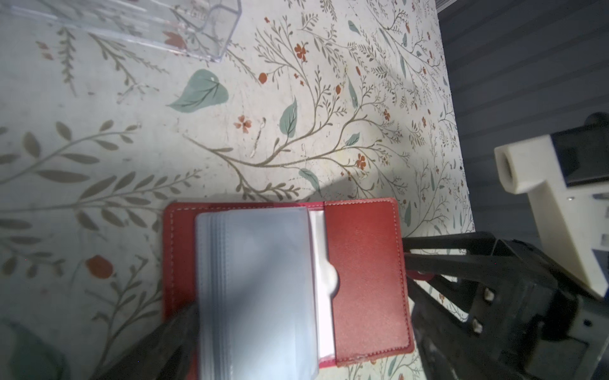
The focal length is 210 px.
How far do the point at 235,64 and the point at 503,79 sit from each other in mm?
608

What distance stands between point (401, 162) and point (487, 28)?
1.566 ft

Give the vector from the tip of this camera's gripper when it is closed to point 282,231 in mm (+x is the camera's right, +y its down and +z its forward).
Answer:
(-12, -29, 30)

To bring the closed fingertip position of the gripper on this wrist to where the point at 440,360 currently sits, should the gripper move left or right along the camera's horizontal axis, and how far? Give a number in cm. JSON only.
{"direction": "right", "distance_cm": 5.1}

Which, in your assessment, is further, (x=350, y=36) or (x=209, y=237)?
(x=350, y=36)

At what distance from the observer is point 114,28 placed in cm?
9.6

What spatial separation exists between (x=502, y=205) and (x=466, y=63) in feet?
1.076

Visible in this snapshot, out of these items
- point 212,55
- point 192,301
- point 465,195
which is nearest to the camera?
point 192,301

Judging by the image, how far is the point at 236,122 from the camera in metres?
0.130

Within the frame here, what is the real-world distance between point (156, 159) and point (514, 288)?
199 mm

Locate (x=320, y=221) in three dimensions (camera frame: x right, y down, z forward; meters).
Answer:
(0.011, 0.020, 0.147)

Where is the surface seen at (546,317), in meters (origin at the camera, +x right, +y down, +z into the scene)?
(0.131, 0.064, 0.115)

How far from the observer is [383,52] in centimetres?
28.2

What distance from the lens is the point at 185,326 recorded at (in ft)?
0.272

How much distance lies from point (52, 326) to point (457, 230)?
1.612ft

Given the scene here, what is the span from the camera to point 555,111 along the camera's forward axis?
41.9 centimetres

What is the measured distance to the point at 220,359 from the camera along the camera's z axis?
0.096 meters

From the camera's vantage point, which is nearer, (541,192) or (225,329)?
(225,329)

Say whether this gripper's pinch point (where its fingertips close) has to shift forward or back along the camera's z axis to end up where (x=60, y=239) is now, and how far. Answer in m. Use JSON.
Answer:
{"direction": "back", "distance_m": 0.017}

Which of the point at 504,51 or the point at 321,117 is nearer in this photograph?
the point at 321,117

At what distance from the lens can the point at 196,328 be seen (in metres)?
0.092

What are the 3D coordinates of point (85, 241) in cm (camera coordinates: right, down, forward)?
(-8.3, 1.8, 8.1)

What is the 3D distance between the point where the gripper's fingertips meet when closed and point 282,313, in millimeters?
25

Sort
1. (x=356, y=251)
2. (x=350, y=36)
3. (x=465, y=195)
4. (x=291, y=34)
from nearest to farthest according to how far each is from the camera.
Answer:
(x=356, y=251), (x=291, y=34), (x=350, y=36), (x=465, y=195)

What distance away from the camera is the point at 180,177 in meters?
0.106

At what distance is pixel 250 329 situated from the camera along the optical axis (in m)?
0.103

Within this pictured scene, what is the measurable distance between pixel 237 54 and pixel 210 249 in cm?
11.3
